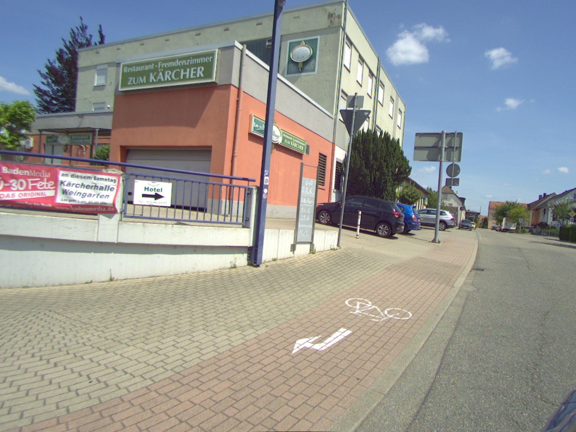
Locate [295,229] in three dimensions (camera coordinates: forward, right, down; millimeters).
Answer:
(7945, 163, 284)

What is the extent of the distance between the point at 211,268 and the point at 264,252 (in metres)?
1.20

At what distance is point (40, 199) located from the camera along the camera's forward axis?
5917mm

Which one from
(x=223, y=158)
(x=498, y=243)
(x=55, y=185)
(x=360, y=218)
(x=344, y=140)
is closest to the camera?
(x=55, y=185)

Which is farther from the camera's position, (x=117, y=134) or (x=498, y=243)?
(x=498, y=243)

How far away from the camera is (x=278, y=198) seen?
1437 cm

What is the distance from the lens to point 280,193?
14.4m

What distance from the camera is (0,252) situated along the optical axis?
19.5 feet

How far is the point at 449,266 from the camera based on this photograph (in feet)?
30.2

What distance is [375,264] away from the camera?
7.97 meters

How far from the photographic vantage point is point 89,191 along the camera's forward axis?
5941 mm

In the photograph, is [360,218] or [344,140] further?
[344,140]

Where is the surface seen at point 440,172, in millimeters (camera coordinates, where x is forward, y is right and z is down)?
(15444, 6697, -1848)

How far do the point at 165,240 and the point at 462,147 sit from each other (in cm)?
1361

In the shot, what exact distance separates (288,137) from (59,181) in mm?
9502

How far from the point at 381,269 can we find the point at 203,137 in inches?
281

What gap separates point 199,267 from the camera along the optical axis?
21.9ft

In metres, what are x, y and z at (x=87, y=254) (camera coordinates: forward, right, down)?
(6.06, -3.33, 0.61)

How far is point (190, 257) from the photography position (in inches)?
260

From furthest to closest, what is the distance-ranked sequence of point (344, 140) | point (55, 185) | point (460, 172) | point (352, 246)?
point (344, 140) > point (460, 172) > point (352, 246) > point (55, 185)

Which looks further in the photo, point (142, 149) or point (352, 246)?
point (142, 149)

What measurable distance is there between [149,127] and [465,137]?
12746 mm

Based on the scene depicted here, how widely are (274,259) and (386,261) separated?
2.74 m
